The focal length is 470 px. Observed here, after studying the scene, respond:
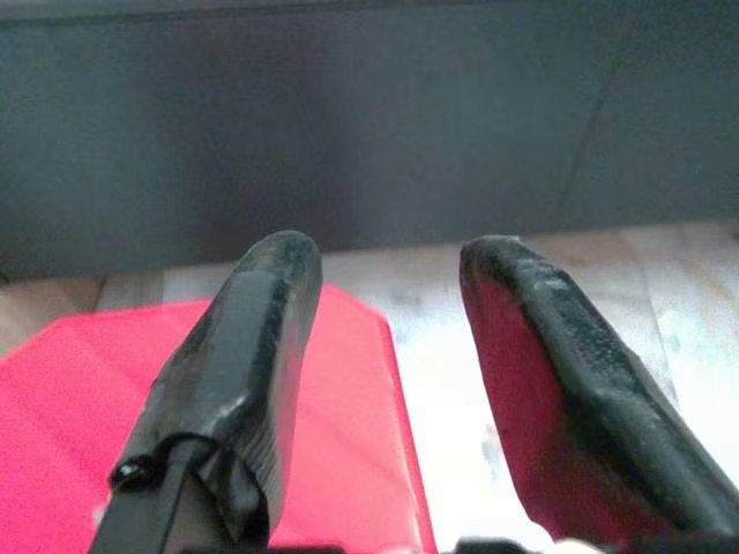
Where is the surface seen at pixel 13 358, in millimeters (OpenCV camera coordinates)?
(-207, 52, 271)

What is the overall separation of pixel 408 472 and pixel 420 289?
64.8cm

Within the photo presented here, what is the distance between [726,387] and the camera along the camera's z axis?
685mm

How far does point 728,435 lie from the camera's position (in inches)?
25.09

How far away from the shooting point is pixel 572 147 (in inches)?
20.43

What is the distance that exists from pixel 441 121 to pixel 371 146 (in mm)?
76

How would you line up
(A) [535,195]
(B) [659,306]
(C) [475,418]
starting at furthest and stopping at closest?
(B) [659,306] > (C) [475,418] > (A) [535,195]

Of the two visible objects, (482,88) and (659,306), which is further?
(659,306)

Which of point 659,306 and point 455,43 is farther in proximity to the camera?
point 659,306

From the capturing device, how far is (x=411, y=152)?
0.502 meters

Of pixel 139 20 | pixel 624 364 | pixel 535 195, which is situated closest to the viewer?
pixel 624 364

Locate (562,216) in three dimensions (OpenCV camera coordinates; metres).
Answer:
(0.253, -0.069, 0.599)

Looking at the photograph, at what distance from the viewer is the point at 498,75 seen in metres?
0.444

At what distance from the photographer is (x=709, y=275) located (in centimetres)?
83.3

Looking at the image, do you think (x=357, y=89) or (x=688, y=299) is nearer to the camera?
(x=357, y=89)

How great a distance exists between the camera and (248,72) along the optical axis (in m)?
0.416

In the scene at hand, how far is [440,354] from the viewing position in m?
0.751

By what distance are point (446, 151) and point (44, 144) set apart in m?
0.401

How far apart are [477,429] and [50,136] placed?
0.621m

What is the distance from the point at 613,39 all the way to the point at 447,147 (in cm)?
18.0

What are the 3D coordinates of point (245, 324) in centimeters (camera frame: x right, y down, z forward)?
(-1.7, 0.7, 6.3)

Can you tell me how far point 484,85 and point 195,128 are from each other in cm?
28.4

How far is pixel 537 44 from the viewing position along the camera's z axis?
0.426 m
